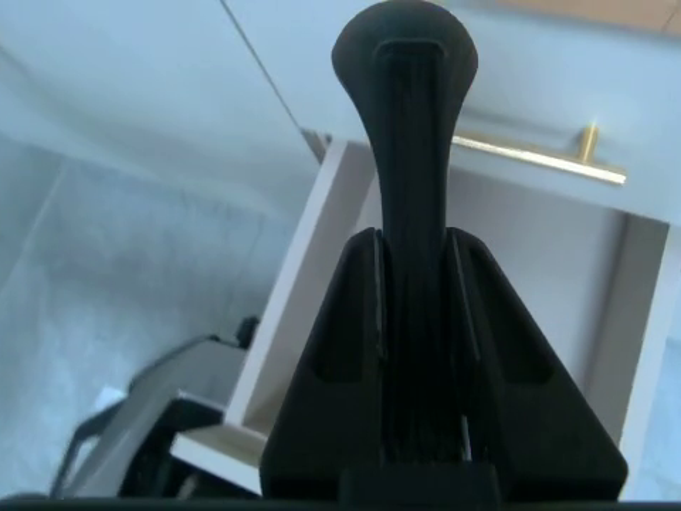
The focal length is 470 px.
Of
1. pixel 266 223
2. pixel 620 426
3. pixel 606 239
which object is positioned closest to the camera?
pixel 620 426

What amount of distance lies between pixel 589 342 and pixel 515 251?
13.4cm

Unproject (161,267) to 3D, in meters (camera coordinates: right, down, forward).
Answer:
(-0.400, 0.027, 1.076)

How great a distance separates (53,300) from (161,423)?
59.6 cm

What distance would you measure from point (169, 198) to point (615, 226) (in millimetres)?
908

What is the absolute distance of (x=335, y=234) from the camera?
1.761 feet

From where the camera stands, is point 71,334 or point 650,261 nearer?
point 650,261

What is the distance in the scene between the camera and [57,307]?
1174mm

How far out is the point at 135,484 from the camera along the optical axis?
0.76 m

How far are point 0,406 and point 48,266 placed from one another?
38.9 centimetres

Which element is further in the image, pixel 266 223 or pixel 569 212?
pixel 266 223

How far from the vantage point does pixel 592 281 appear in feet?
1.72

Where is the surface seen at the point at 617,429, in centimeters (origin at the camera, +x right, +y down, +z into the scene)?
(23.8, 14.9, 37.6)

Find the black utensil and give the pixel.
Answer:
(403, 85)

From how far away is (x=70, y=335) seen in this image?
1.16 m

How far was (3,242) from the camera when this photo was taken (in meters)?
1.11

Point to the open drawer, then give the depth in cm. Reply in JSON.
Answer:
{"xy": [551, 256], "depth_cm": 54.0}

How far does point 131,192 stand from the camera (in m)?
1.10

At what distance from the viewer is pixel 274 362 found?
19.13 inches
